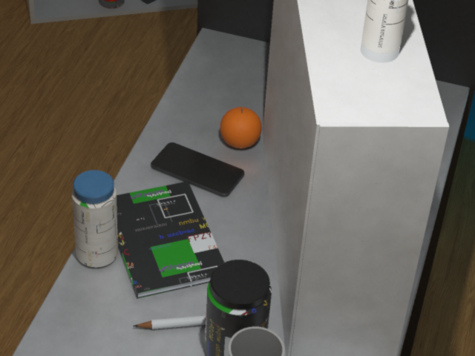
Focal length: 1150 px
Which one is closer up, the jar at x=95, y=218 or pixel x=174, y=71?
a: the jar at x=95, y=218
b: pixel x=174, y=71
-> a
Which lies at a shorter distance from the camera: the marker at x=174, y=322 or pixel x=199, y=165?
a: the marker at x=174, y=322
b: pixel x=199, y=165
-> a
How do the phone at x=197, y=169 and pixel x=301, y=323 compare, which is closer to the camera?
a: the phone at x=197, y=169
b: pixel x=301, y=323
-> b
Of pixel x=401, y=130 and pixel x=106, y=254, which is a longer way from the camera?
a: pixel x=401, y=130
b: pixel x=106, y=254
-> b
